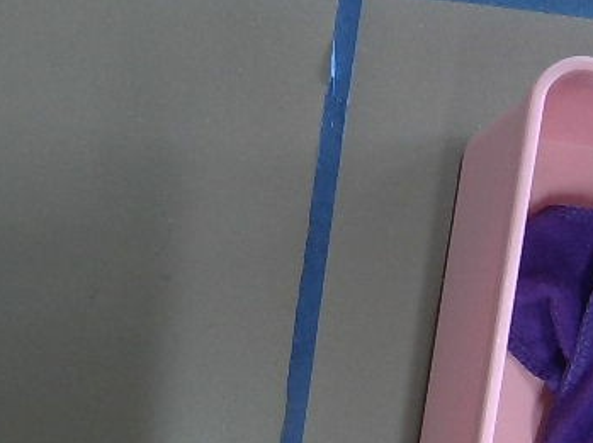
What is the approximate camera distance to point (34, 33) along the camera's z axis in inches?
13.04

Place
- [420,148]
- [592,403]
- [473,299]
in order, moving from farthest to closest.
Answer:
[420,148] → [592,403] → [473,299]

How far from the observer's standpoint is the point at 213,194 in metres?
0.34

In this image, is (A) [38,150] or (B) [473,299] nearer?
(B) [473,299]

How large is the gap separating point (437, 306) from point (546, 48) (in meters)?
0.12

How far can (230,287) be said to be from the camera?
33.8 cm

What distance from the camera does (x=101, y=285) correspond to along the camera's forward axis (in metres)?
0.33

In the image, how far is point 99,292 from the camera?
33.4cm

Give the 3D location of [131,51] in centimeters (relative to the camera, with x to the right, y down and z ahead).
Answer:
(-7.1, -7.3, 33.4)

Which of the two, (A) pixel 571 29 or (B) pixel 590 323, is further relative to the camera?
(A) pixel 571 29

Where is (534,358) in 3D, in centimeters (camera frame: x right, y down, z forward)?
(9.9, 5.8, 33.8)

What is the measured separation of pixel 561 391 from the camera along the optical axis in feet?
1.08

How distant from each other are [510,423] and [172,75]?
0.21 m

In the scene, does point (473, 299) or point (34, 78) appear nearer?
point (473, 299)

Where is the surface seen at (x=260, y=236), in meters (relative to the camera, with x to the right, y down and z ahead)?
(-0.016, 0.007, 0.338)

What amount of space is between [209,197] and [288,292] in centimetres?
5.3

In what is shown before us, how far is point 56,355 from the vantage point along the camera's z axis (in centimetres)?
33.3

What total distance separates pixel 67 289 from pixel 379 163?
0.476 ft

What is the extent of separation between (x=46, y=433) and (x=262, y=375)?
0.10m

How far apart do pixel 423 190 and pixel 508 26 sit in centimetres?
7.9

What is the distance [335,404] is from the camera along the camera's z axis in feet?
1.12

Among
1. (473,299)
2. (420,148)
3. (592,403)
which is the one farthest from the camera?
(420,148)

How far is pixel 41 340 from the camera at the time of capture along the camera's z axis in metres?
0.33
